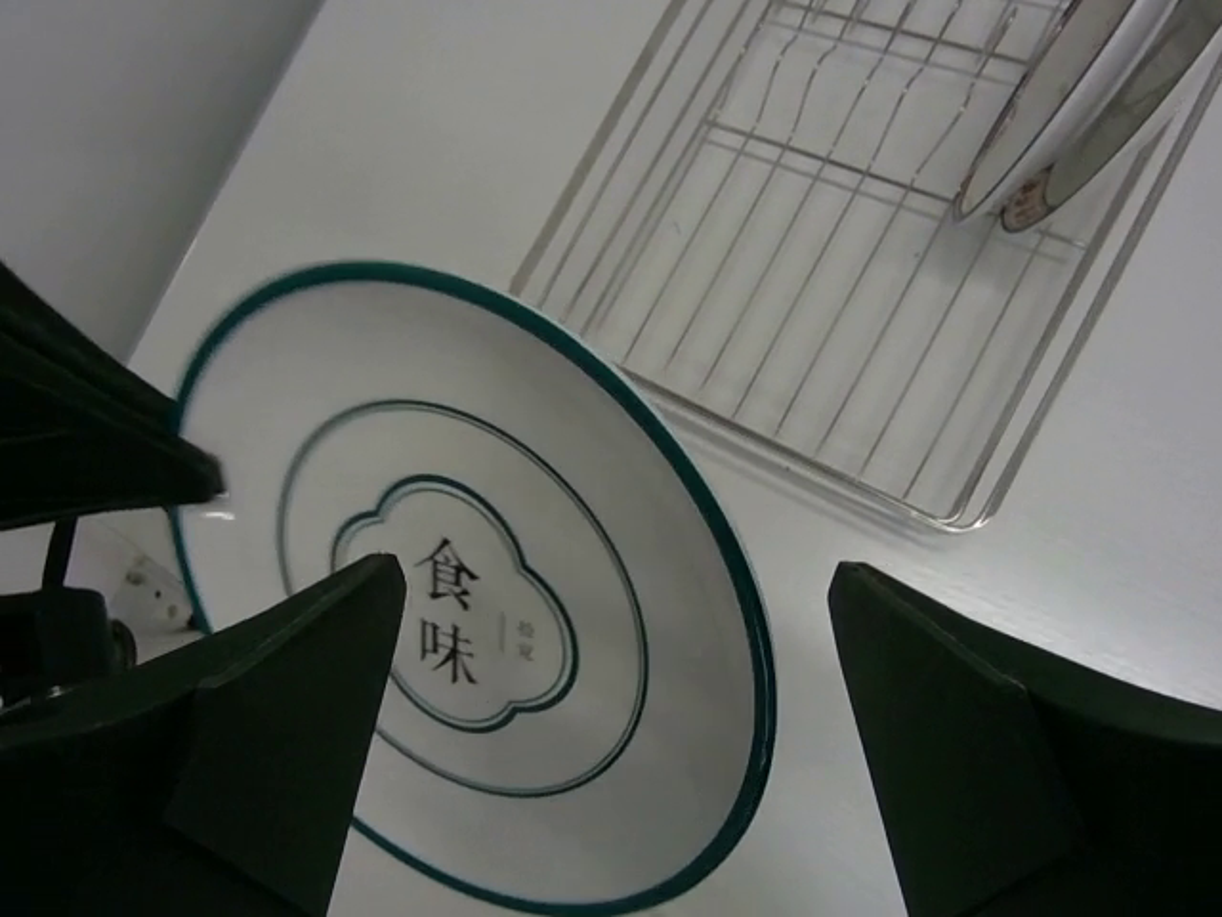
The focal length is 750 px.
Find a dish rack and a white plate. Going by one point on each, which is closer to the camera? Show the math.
Dish rack: pixel (753, 243), depth ~ 54.5 cm
White plate: pixel (569, 755), depth ~ 17.8 cm
Comparison: 17.8 < 54.5
Closer: white plate
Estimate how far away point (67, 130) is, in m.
0.703
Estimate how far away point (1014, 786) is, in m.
0.080
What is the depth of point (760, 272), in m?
0.538
